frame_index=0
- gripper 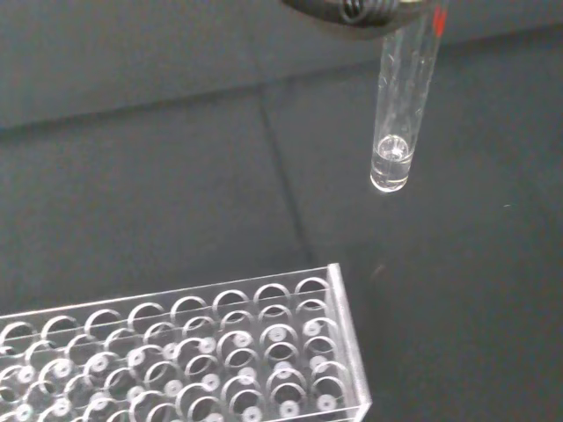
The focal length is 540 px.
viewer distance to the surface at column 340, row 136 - 451 mm
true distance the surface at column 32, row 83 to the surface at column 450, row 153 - 372 mm
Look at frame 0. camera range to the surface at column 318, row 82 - 482 mm
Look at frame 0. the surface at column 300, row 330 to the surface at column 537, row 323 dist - 160 mm
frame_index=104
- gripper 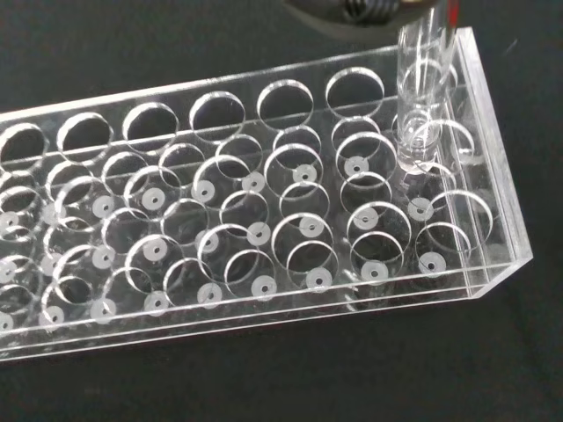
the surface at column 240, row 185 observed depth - 251 mm
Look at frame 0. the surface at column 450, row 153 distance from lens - 440 mm
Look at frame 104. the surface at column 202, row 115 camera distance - 267 mm
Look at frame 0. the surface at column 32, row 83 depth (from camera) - 489 mm
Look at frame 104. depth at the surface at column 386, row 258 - 233 mm
